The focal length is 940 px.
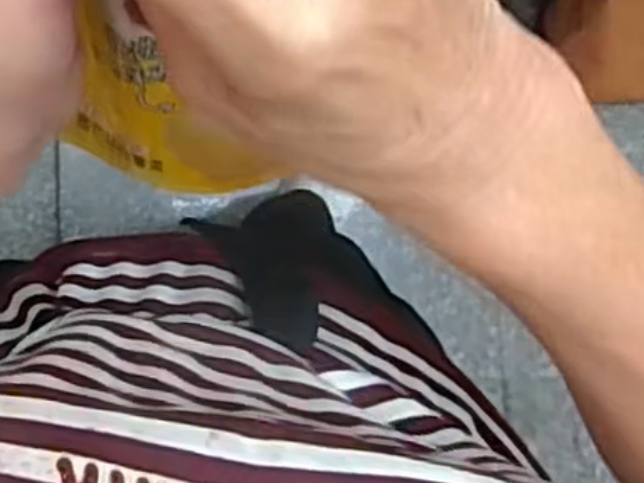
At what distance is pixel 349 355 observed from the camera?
43.0 cm

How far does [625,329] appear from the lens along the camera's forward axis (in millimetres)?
266

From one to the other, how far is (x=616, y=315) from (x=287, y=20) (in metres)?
0.129

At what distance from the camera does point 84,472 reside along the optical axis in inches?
9.50

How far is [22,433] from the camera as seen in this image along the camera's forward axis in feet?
0.791

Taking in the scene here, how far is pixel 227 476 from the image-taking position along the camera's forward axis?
0.262 metres

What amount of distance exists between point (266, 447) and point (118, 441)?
0.042 m

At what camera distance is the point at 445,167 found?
23.3 cm

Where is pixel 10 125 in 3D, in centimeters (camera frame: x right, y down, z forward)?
(-7.7, -2.8, 21.9)

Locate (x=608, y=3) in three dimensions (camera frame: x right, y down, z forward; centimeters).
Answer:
(31.1, -27.6, 115.2)

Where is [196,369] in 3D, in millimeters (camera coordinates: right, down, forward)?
(-44, 42, 318)

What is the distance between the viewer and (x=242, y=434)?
270 mm

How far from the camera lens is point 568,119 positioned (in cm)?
24.7

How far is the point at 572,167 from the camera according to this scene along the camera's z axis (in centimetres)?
24.8
